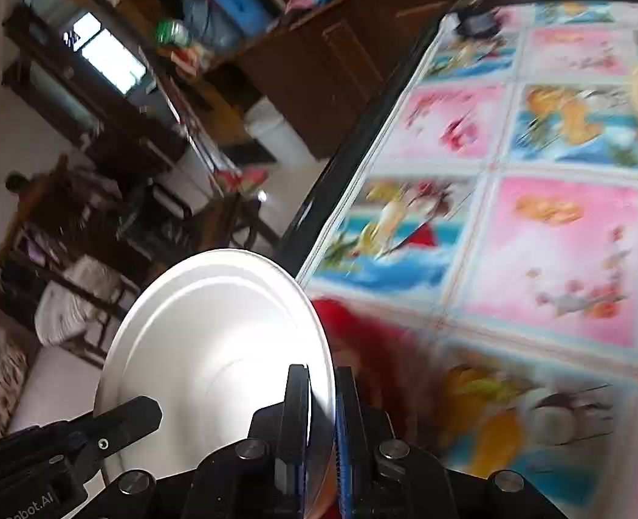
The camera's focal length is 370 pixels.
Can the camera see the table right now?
Yes

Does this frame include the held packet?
No

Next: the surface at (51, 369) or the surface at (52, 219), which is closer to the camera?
The surface at (52, 219)

